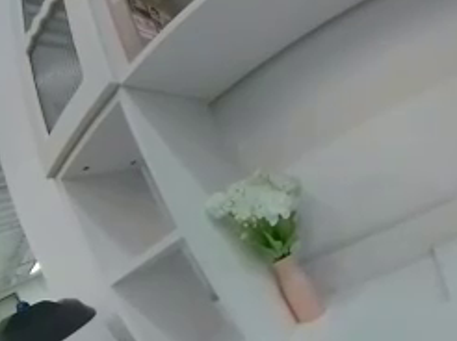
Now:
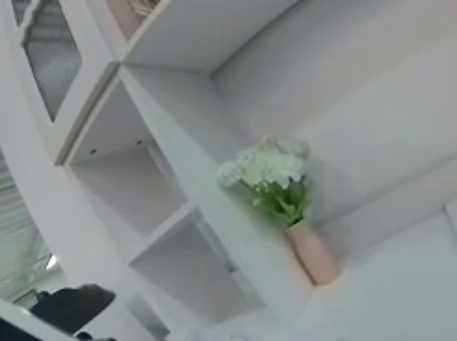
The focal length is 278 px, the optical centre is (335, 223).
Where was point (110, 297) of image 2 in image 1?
[90, 314]
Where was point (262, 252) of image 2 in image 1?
[246, 287]
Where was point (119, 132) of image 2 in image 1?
[113, 152]
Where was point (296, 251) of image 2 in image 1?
[281, 286]
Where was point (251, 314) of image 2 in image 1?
out of view
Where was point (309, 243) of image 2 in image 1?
[294, 279]
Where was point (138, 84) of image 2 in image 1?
[135, 107]
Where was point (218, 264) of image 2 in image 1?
[202, 291]
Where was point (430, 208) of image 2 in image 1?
[418, 250]
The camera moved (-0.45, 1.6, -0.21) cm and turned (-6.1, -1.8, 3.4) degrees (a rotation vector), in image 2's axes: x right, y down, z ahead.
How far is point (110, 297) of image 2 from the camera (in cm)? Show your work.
Same point in image 1: (90, 314)
Lens distortion: too large to triangulate
Depth ~ 73.6 cm
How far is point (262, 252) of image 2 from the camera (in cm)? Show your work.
Same point in image 1: (246, 287)
Lens distortion: small
Corrected for the turn = (246, 287) rotated by (6.1, 1.8, -3.4) degrees = (260, 261)
Disparity in y = 261 - 252 = 9 px, too small to triangulate
Depth ~ 45.2 cm
